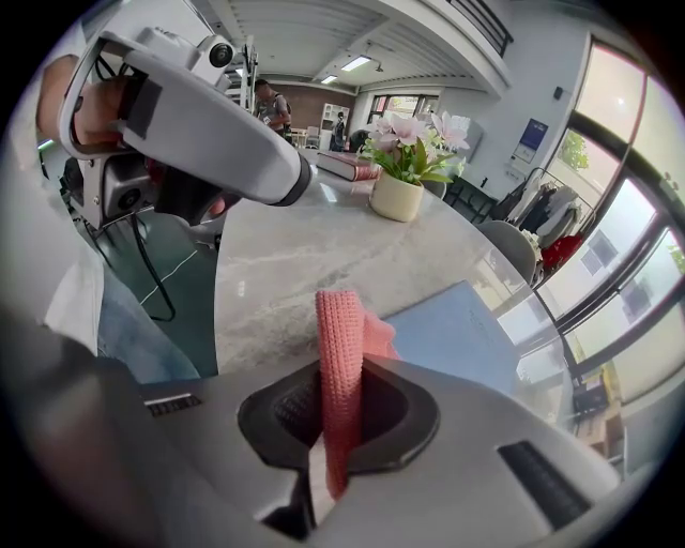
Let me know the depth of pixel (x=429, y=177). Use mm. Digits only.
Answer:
284
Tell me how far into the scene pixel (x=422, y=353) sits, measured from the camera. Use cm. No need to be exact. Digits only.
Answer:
14
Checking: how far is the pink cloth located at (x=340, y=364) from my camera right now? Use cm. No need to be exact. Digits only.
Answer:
7
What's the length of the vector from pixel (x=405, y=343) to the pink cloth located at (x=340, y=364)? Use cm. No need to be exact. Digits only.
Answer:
9
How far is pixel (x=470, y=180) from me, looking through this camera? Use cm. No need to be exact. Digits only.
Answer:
213
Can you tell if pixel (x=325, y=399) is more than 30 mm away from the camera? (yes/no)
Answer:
yes
